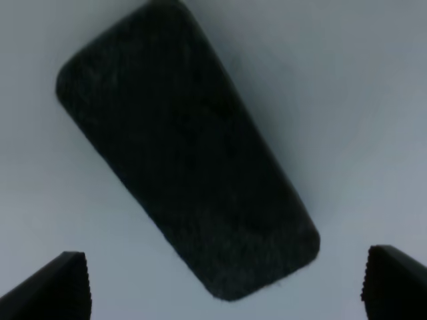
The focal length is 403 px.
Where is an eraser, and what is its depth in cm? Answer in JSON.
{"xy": [187, 147], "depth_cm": 13.8}
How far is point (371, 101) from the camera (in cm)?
16.0
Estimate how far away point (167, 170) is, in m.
0.140
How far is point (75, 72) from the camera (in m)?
0.126
